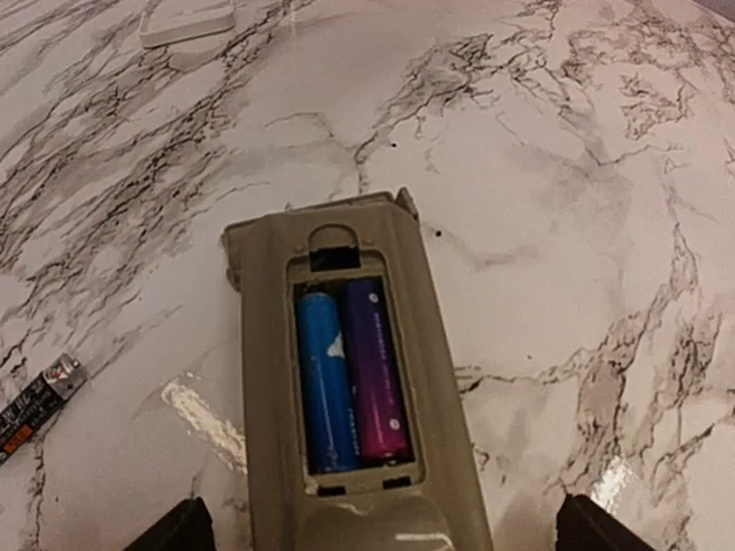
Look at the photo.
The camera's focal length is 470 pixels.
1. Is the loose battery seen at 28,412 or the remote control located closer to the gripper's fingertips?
remote control
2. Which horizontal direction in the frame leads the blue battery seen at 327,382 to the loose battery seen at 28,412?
left
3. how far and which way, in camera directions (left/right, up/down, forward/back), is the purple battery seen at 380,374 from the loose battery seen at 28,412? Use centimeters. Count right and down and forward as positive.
(9.5, -1.6, -0.3)
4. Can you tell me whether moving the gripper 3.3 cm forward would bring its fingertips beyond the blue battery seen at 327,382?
Yep
